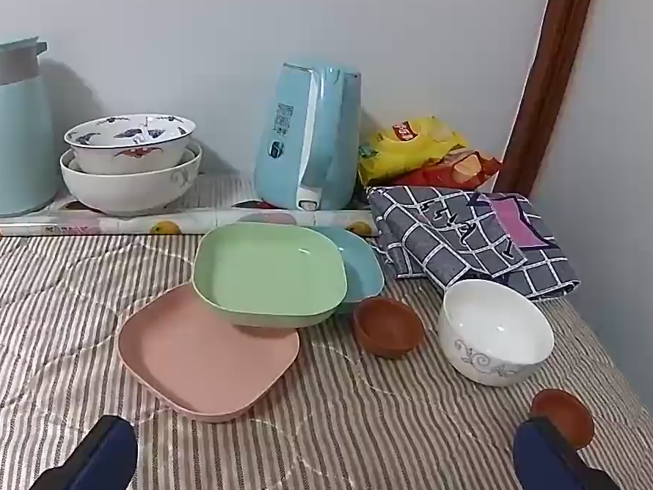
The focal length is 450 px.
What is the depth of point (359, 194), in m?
0.669
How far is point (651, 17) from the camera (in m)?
0.463
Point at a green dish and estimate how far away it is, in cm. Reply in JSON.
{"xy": [262, 275], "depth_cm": 44.6}
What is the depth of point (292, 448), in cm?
34.0
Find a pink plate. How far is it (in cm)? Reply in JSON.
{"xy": [205, 365], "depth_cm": 38.6}
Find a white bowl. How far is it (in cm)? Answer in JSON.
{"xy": [494, 336], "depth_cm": 45.3}
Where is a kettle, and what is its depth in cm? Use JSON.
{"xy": [307, 156], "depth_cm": 54.5}
